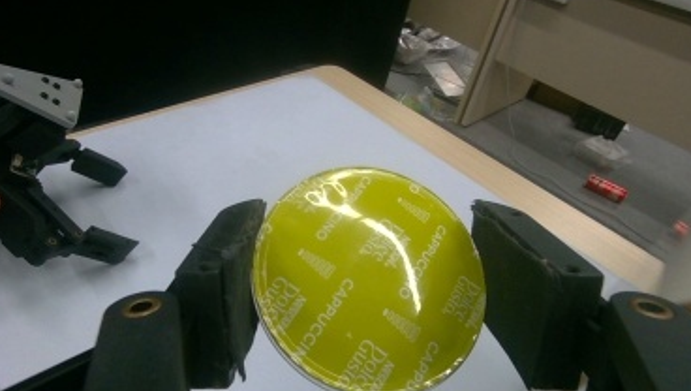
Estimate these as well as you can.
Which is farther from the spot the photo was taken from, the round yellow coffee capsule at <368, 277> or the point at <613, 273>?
point at <613, 273>

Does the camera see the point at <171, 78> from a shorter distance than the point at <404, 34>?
Yes

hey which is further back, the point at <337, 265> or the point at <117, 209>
point at <117, 209>

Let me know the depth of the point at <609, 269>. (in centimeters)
39.9

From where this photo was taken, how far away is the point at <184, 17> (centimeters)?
85.7

